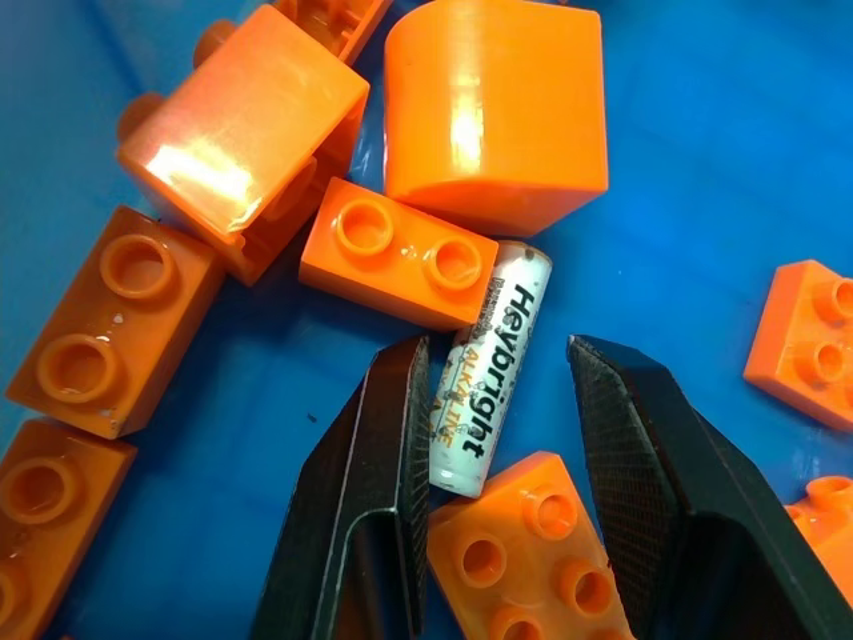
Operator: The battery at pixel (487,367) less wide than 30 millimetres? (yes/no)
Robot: Yes
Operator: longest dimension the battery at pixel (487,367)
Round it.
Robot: About 5 centimetres
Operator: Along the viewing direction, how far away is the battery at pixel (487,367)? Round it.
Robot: About 10 centimetres
